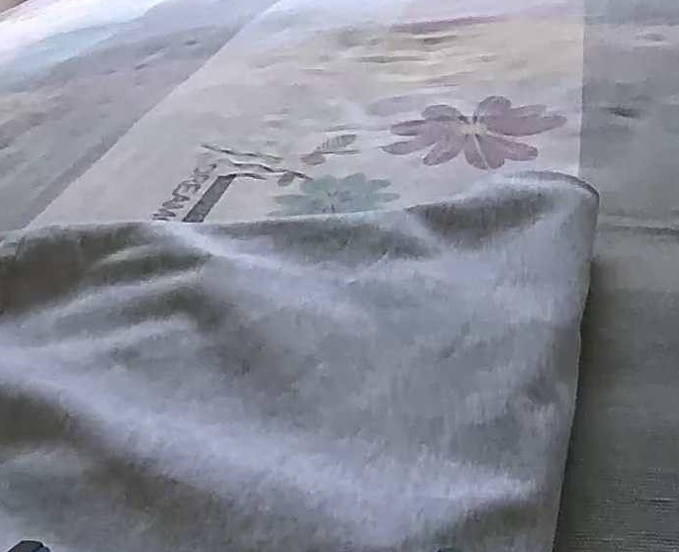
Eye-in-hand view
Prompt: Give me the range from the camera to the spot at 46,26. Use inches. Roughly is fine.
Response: 43

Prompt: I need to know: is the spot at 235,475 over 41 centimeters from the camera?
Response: No.

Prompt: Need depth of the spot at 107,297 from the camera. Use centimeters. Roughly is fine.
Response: 31

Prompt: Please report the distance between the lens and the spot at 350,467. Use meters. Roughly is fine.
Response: 0.21

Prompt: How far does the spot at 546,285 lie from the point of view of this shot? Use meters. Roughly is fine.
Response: 0.27

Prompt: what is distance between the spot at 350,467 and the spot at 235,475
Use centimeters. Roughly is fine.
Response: 3

